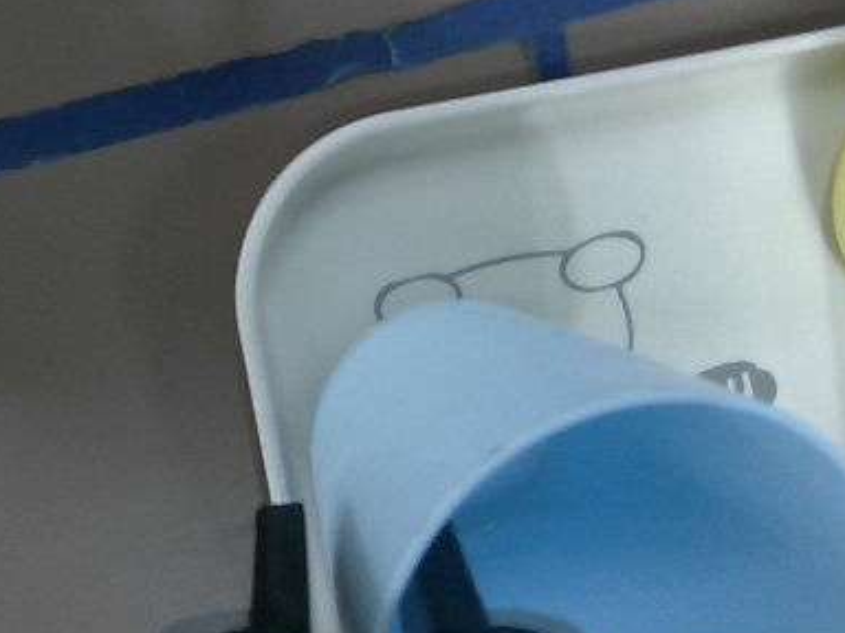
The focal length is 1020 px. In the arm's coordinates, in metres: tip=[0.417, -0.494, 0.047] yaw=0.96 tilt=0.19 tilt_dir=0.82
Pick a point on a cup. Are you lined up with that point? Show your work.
Cup: at (601, 554)
Spot straight below the gripper: (298, 466)
Error right in the image ≈ 0.050 m
Error up in the image ≈ -0.011 m
Image right, in the arm's axes = (cos(yaw), sin(yaw)) = (cos(0.96), sin(0.96)) = (0.574, 0.819)
Image up, in the arm's axes = (-sin(yaw), cos(yaw)) = (-0.819, 0.574)
Move = error right · image right + error up · image up = 0.050 · (0.574, 0.819) + (-0.011) · (-0.819, 0.574) = (0.038, 0.035) m
New position = tip + move = (0.417, -0.494) + (0.038, 0.035) = (0.455, -0.459) m
Distance to move = √(0.038² + 0.035²) = 0.052 m
Lined up (within 0.02 m)? 0.052 ≥ 0.02, so no
